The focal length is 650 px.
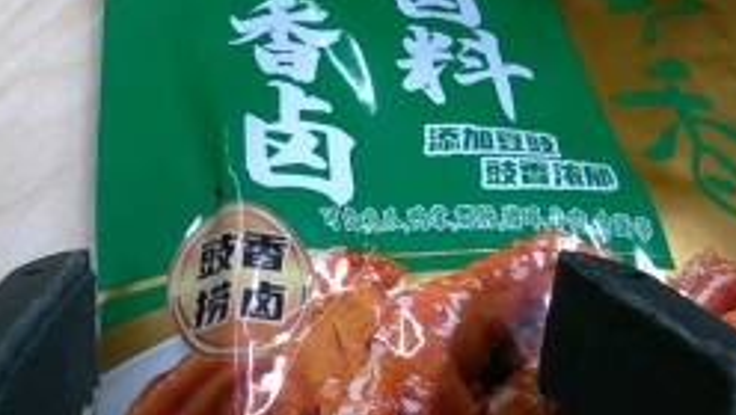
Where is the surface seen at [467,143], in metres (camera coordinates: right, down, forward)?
(0.018, -0.012, 0.126)

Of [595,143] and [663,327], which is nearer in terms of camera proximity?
[663,327]

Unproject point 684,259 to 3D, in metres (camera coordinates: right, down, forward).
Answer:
(0.055, 0.010, 0.125)

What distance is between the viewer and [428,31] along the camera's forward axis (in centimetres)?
14.3

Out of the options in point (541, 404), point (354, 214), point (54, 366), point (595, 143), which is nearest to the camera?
point (54, 366)

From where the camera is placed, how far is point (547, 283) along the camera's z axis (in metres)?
0.106

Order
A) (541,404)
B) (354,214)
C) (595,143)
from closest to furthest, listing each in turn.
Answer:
(541,404), (354,214), (595,143)

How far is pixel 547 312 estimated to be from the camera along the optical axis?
0.102m

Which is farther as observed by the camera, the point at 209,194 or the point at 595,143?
the point at 595,143

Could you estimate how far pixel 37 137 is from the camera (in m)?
0.117

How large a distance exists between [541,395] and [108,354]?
0.063 metres

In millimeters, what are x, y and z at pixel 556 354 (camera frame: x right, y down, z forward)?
(25, 20, 91)

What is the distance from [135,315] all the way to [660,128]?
112 mm

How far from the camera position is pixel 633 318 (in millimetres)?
78

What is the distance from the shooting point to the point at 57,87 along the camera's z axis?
0.407 feet

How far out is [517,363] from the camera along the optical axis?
0.324 feet

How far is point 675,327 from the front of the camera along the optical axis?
0.073m

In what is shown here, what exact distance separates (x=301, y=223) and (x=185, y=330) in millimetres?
26

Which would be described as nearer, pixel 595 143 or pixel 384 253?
pixel 384 253

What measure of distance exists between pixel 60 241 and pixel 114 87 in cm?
3.3

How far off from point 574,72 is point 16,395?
129mm

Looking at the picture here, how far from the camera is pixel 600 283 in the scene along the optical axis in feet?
0.273

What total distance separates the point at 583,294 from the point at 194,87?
77 mm
